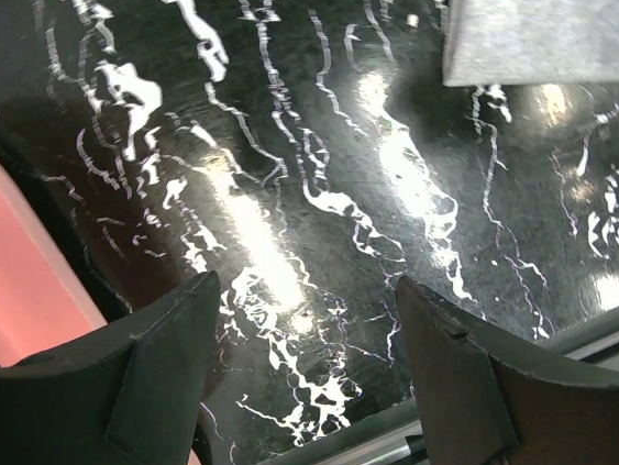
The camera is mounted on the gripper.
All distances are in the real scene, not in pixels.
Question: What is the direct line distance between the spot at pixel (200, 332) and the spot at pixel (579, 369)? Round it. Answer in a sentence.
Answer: I'd say 10 cm.

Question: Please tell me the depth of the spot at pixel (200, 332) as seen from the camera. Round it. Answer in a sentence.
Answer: It's about 13 cm away.

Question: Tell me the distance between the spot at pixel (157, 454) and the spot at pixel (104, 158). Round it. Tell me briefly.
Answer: Just about 22 cm.

